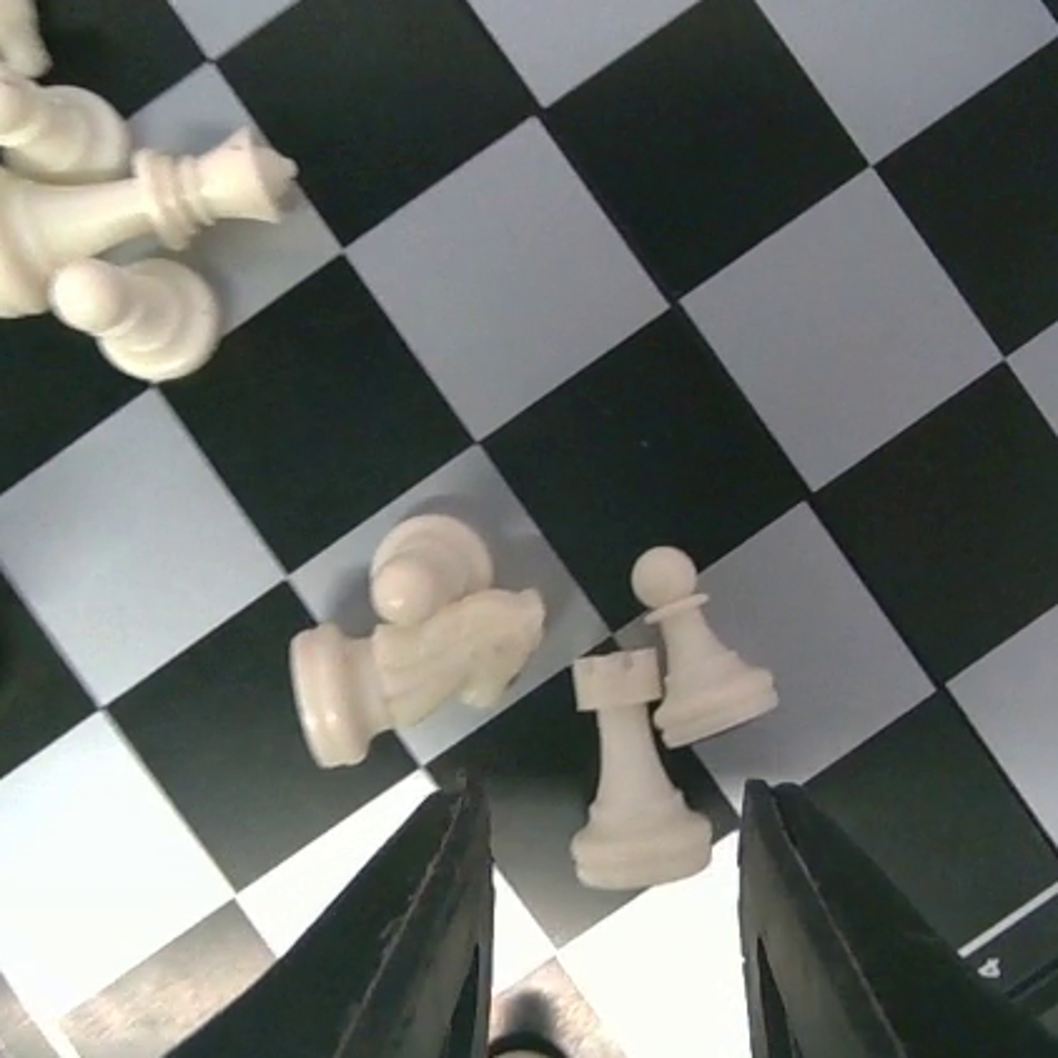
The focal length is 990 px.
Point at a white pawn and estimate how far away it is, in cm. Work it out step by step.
Location: (715, 695)
Endpoints: (648, 553), (726, 730)
Size in the image = √((726 - 648)² + (730 - 553)²) = 193 px
Physical size ≈ 2.4 cm
Depth = focal length · physical size / size in the image = 990 · 2.4 / 193 = 12.3 cm
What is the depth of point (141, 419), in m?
0.132
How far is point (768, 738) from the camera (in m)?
0.132
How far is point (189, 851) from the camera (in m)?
0.133
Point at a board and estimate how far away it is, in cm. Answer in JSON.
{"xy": [765, 234], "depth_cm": 13.1}
